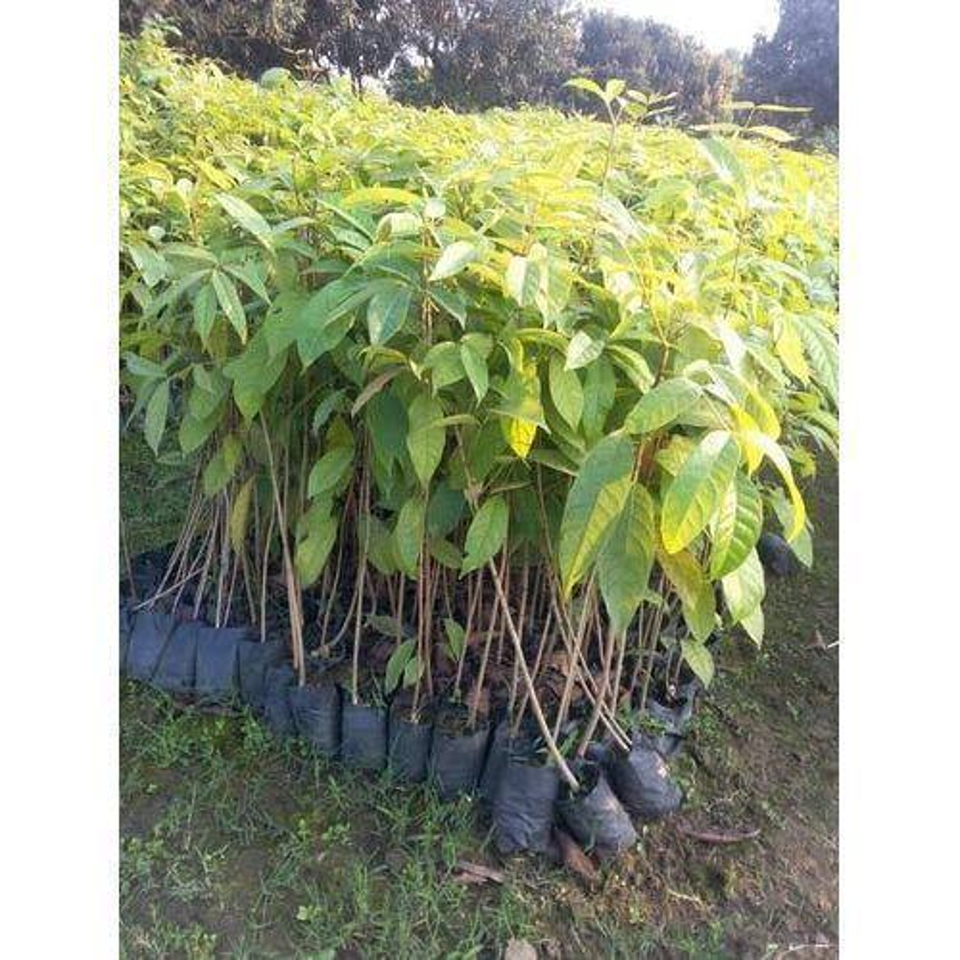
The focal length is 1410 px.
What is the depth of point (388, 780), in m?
2.229
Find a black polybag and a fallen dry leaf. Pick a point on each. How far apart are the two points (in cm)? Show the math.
Black polybag: pixel (525, 807), depth ≈ 211.2 cm
Fallen dry leaf: pixel (717, 836), depth ≈ 220.5 cm
Difference across the image ≈ 31.0 cm
Depth difference = 220.5 − 211.2 = 9.3 cm
Total distance = √(difference across the image² + depth difference²) = √(31.0² + 9.3²) = 32.4 cm
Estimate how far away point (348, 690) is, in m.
2.289
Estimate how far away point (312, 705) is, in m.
2.285
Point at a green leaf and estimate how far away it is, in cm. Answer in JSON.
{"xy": [594, 505], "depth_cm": 169.4}
